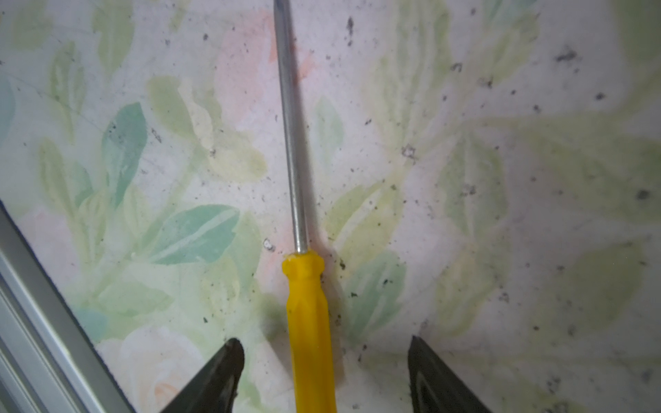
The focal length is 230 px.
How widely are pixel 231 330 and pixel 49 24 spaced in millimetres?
163

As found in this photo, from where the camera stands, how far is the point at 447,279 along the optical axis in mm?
93

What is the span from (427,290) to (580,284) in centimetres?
5.3

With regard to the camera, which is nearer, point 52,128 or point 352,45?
point 352,45

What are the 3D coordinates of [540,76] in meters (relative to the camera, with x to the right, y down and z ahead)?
(0.075, -0.045, 0.080)

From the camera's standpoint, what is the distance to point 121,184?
115 millimetres

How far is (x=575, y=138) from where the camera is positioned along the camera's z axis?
8.0 cm

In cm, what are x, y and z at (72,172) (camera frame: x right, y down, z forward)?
(-13.0, -2.2, 11.9)

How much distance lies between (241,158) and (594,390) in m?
0.166

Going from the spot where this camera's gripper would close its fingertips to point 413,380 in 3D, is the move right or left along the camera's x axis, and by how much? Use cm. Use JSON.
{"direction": "right", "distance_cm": 3.4}

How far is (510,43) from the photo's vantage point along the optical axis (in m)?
0.080

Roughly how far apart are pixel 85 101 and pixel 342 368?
17.2cm

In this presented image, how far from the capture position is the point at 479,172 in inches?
3.41

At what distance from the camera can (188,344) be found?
120 millimetres

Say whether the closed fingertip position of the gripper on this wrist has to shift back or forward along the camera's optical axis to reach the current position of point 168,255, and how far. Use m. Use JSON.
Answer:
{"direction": "forward", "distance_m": 0.021}

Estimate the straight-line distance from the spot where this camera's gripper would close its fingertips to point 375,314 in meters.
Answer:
0.026

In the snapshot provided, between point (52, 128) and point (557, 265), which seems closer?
point (557, 265)

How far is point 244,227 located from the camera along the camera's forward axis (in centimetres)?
10.6

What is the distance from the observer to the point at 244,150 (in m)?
0.102

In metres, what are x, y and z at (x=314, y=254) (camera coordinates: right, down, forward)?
(-0.004, 0.015, 0.093)

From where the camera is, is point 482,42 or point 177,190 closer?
point 482,42

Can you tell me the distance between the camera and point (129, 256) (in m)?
0.120

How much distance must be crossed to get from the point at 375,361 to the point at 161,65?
0.157 m

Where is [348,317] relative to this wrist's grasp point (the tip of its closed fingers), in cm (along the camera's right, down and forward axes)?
(1.2, -0.8, 0.9)

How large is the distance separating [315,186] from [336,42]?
0.053 m
